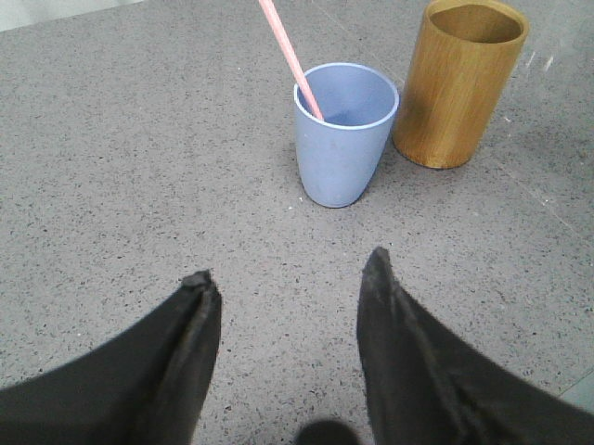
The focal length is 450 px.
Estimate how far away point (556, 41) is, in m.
0.590
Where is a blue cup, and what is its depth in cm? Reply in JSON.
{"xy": [339, 147], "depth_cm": 32.6}
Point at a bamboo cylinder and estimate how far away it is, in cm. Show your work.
Location: (465, 30)
Edge pixels: (411, 62), (498, 99)
Apparent span = √((498 - 411)² + (99 - 62)²) = 95 px
Real span ≈ 7.8 cm
Distance = focal length × real span / apparent span = 450 × 7.8 / 95 = 36.9 cm
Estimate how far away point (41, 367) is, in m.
0.309
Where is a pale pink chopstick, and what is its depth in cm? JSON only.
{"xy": [310, 99], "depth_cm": 34.5}
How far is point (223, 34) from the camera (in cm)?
58.1
